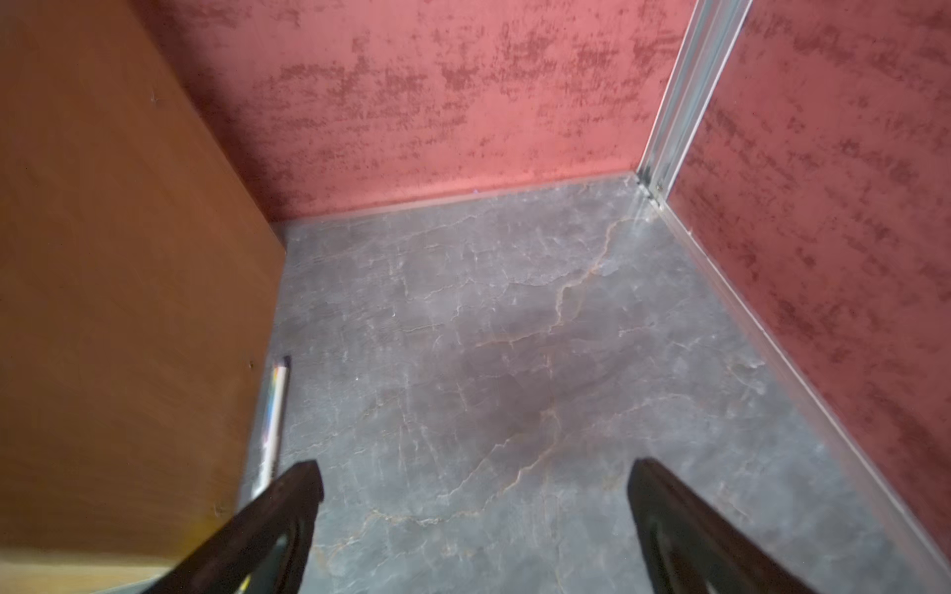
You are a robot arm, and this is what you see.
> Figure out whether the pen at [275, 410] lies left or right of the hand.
left
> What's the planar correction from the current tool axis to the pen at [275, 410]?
left: 14.9 centimetres and down: 10.1 centimetres
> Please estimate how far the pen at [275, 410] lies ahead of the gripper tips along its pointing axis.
approximately 12.5 centimetres
